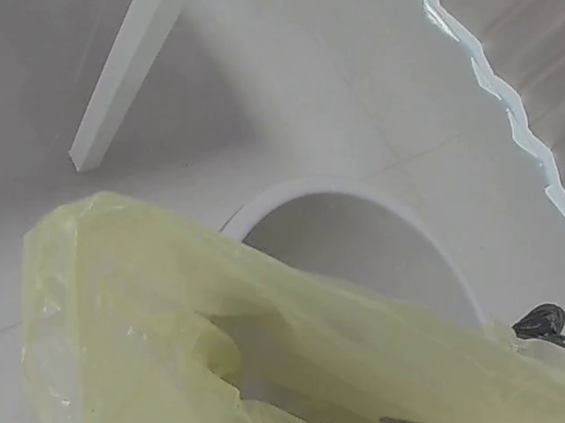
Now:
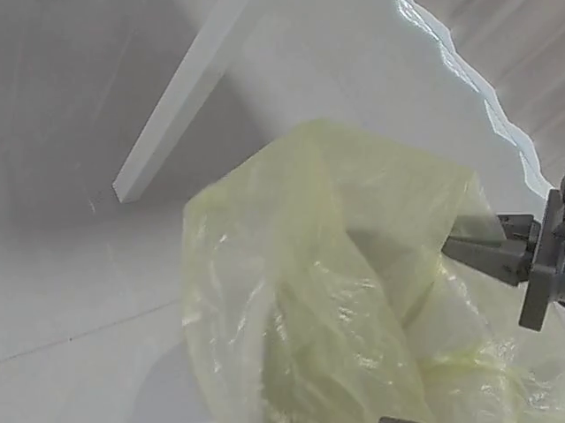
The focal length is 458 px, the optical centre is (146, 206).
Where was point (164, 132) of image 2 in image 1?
[115, 93]
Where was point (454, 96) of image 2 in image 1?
[438, 50]
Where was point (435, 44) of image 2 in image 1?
out of view
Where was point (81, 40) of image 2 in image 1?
[36, 0]
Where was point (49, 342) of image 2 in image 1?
[5, 326]
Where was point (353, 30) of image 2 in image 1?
out of view
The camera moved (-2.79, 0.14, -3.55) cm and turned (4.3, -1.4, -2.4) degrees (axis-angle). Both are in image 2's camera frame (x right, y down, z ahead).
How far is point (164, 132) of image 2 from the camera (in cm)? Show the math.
Same point in image 1: (115, 93)
Lens distortion: small
Corrected for the turn = (115, 93) rotated by (-4.3, 1.4, 2.4) degrees = (131, 128)
Disparity in x = 131 - 164 = -33 px
Pixels from centre = 131 - 146 = -15 px
Depth = (focal length * move right - pixels from centre * move ahead) / disparity = (458 * (-2.79) - (-15) * (-3.55)) / (-33) = (-1277.82 - 53.25) / (-33) = -1331.07 / (-33) = 40.3 cm
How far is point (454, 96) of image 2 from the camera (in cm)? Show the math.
Same point in image 1: (438, 50)
Lens distortion: too large to triangulate
Depth by eye ≈ 105.0 cm
